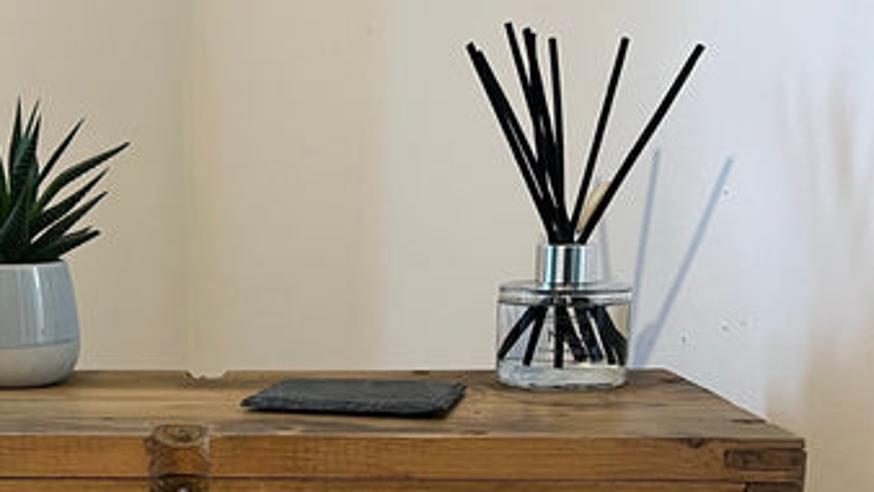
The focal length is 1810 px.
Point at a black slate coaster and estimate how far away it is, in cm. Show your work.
Location: (358, 397)
Edge pixels: (241, 400), (461, 397)
Span in the image = sqrt((461 - 241)**2 + (400 - 397)**2) = 220 px
Actual span ~ 9.9 cm
Distance from the camera = focal length * actual span / span in the image = 1810 * 9.9 / 220 = 81.5 cm
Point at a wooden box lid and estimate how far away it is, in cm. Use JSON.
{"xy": [177, 433], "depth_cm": 76.2}
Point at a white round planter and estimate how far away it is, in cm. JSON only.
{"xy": [9, 322], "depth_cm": 87.5}
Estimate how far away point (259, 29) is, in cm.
120.2
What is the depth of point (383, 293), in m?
1.134
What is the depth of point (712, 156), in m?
0.930
